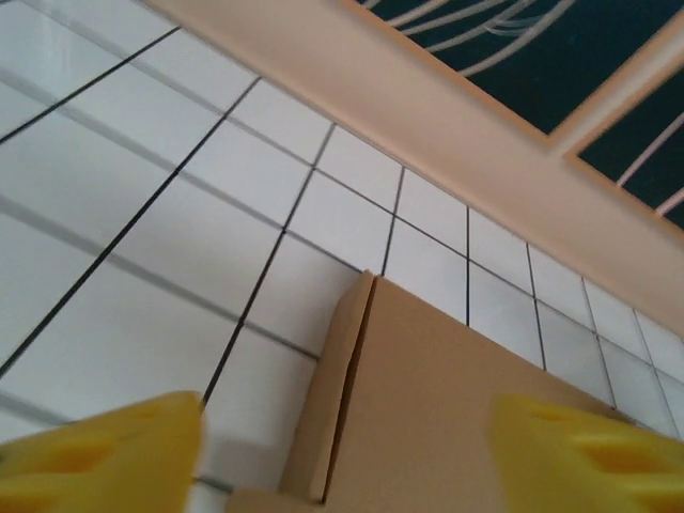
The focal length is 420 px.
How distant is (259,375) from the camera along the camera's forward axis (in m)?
0.279

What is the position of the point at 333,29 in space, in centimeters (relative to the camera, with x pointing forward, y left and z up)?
(46.8, 0.7, 25.6)

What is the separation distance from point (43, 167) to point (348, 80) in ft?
1.110

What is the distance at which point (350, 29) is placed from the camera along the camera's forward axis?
465 mm

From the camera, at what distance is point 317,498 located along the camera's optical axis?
0.212 m

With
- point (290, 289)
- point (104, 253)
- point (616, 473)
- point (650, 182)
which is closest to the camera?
point (616, 473)

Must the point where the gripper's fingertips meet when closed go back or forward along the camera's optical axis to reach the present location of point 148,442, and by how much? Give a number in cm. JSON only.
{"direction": "back", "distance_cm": 2.4}

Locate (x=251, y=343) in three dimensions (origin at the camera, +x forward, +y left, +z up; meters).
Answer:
(0.289, 0.060, -0.058)

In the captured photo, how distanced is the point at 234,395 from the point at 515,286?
35.6 centimetres

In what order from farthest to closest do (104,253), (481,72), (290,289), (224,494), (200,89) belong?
(481,72) > (200,89) > (290,289) > (104,253) > (224,494)

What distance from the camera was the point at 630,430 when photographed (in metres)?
0.073

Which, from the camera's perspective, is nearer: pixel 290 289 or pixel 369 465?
pixel 369 465

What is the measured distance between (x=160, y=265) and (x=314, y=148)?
0.226 meters

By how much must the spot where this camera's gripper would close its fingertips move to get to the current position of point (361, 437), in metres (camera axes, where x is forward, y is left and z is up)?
(0.148, -0.011, -0.068)

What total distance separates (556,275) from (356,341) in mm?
384

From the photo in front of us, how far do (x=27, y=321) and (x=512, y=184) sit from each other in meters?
0.528

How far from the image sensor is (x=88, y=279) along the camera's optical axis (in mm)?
261

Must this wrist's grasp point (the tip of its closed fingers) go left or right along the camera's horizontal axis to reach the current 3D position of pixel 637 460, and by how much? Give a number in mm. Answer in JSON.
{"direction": "right", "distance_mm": 47}

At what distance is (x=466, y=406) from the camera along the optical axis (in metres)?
0.294

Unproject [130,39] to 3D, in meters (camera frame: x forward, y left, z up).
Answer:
(0.411, 0.205, 0.216)

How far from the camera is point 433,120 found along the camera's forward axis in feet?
1.690

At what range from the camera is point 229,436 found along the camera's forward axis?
0.248 meters

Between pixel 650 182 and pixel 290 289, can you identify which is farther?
pixel 650 182

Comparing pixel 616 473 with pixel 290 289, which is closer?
pixel 616 473

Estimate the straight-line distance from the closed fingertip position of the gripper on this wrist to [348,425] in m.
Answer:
0.160

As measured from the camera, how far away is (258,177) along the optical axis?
15.16 inches

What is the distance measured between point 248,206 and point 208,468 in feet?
0.672
